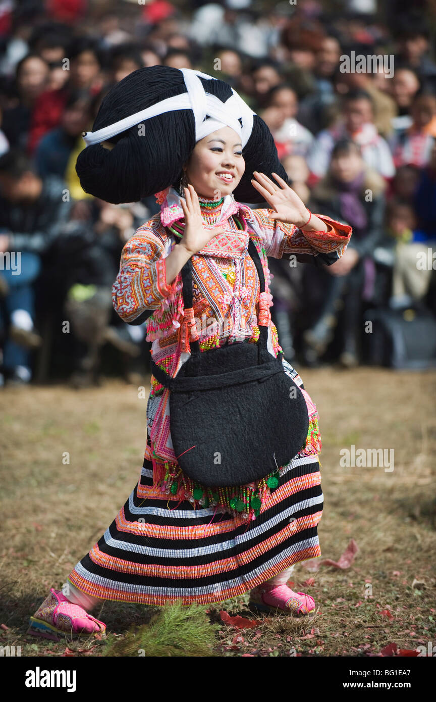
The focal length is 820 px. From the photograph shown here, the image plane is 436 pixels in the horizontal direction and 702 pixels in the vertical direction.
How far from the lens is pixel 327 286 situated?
6.89 m

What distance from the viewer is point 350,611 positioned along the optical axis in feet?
9.45

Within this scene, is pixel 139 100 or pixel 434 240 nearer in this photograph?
pixel 139 100

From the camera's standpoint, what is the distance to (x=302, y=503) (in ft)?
8.63

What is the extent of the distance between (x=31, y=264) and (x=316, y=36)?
411 cm

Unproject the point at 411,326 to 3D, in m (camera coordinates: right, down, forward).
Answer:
(1.63, -0.21, 6.89)

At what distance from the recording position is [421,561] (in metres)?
3.32

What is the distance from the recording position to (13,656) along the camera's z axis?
2533 mm

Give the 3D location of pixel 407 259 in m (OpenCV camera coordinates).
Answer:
(1.61, -0.77, 6.92)

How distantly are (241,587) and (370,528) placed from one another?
122 cm

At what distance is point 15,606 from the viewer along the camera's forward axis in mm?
2922

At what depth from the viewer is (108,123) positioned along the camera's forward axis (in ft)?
8.09

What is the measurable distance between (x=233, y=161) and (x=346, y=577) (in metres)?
1.67

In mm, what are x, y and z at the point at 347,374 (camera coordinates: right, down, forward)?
(1066, 192, 6715)

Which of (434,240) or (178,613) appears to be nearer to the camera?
(178,613)

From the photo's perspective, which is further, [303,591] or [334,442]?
[334,442]

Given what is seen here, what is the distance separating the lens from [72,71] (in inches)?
287

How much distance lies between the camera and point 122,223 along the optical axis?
20.9 feet

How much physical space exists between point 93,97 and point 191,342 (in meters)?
4.74

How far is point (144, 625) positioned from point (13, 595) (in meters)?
0.64

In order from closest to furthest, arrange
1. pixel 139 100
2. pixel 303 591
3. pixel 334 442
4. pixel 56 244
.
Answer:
1. pixel 139 100
2. pixel 303 591
3. pixel 334 442
4. pixel 56 244

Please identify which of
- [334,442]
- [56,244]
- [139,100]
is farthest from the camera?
[56,244]

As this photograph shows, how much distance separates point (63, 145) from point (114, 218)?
935mm
